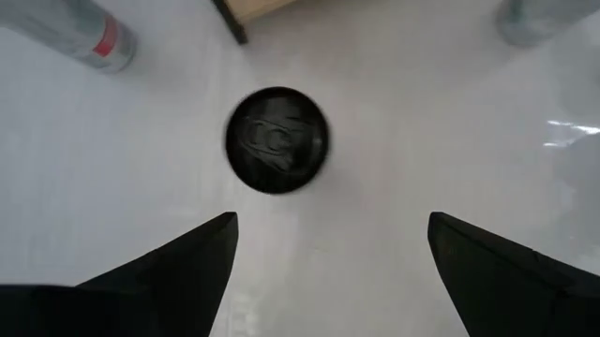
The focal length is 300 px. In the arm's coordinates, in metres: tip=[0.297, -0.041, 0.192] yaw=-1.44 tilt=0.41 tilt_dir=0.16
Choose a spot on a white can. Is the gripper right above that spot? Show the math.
White can: pixel (69, 24)
Where the gripper would land: (316, 201)
Error right in the image ≈ -0.191 m
Error up in the image ≈ 0.139 m
Image right, in the arm's axes = (cos(yaw), sin(yaw)) = (cos(-1.44), sin(-1.44)) = (0.130, -0.991)
Image up, in the arm's axes = (-sin(yaw), cos(yaw)) = (0.991, 0.130)
Move = error right × image right + error up × image up = -0.191 × (0.130, -0.991) + 0.139 × (0.991, 0.130) = (0.113, 0.207) m
New position = tip + move = (0.297, -0.041) + (0.113, 0.207) = (0.410, 0.166) m
Distance to move = √(0.113² + 0.207²) = 0.236 m
Lined up (within 0.02 m)? 0.236 ≥ 0.02, so no
